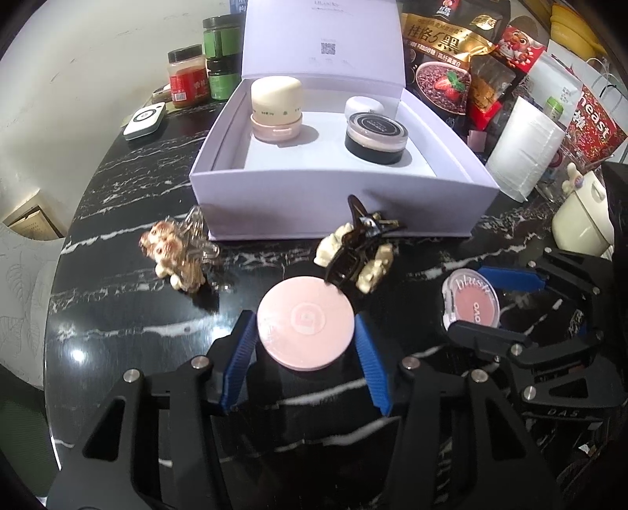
Prompt: By the rule that equal-sized things look smaller with distance, which of two equal-sized objects at these positions would seem smallest, the box lid or the pink compact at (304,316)?
Response: the box lid

Prompt: Scanning this photo from top to bottom, which of the pink compact or the box lid do you reach last?
Response: the pink compact

Prompt: Should a gripper that must stay clear of the red-labelled jar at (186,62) avoid moving left from the box lid, as seen by the camera?
Response: yes

Prompt: To protect a centred gripper from the red-labelled jar, on which side should a bumper pad go, left or right?
Response: left

Prompt: If the pink compact and the red-labelled jar were towed in a line straight toward the camera, would the red-labelled jar be in front?
Response: no

